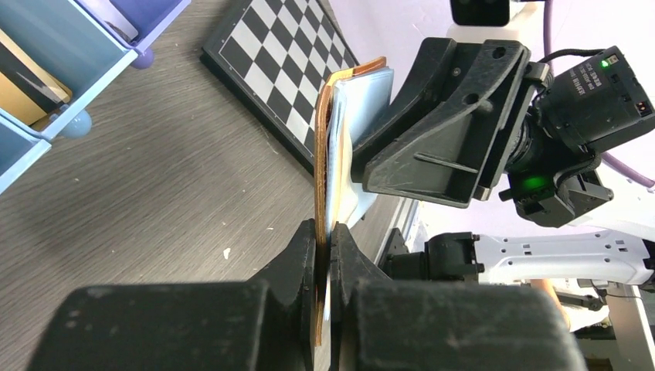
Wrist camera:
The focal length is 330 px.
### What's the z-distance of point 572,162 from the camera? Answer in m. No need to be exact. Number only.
0.27

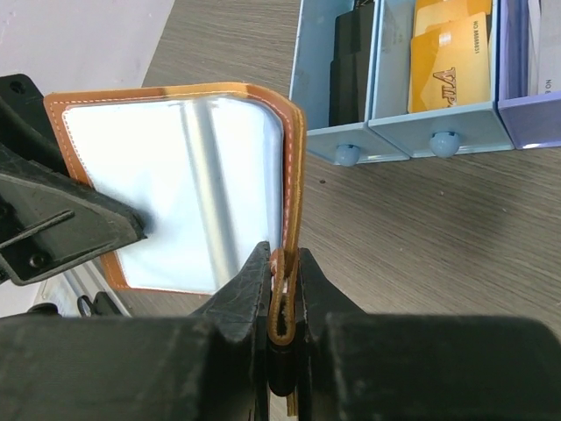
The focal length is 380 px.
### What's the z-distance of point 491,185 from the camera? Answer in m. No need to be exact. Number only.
0.26

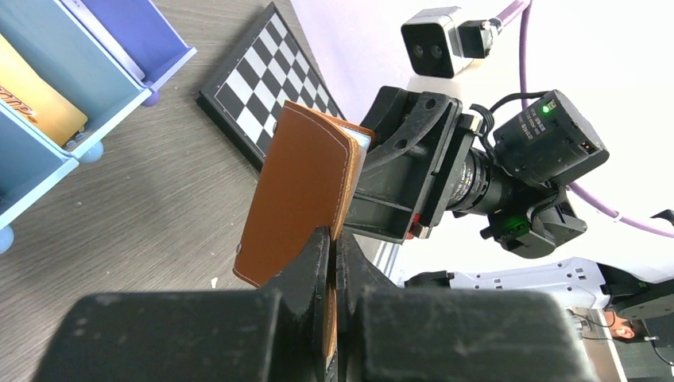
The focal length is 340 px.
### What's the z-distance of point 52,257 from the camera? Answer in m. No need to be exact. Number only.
0.22

